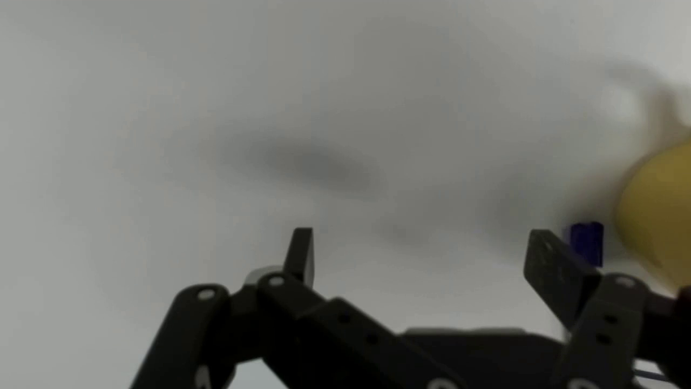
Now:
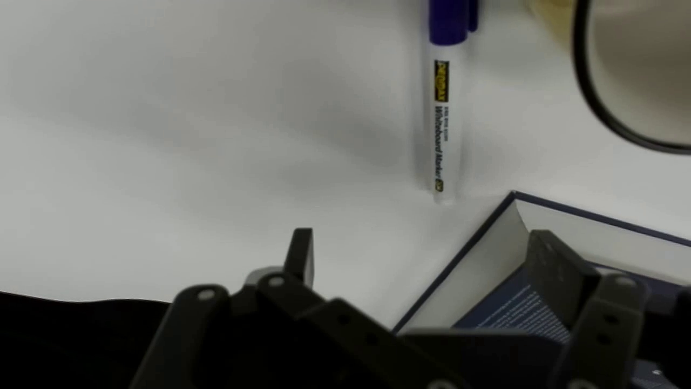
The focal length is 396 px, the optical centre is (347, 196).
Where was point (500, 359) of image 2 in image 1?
on the gripper
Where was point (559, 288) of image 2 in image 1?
on the gripper
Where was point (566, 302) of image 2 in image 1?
on the gripper
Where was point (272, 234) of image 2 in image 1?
out of view
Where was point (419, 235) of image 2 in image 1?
out of view
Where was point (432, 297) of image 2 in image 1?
out of view
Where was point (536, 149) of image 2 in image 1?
hidden
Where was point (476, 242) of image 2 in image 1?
out of view
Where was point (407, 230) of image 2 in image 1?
out of view
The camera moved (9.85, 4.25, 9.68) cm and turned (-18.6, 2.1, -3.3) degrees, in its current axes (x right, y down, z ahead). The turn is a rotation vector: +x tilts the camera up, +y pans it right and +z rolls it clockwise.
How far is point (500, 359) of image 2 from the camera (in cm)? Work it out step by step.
Match in image 1: it moves with the camera, so can't triangulate
Depth by eye ≈ 8.8 cm
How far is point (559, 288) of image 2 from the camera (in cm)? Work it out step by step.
Match in image 1: it moves with the camera, so can't triangulate
Depth by eye ≈ 13.6 cm
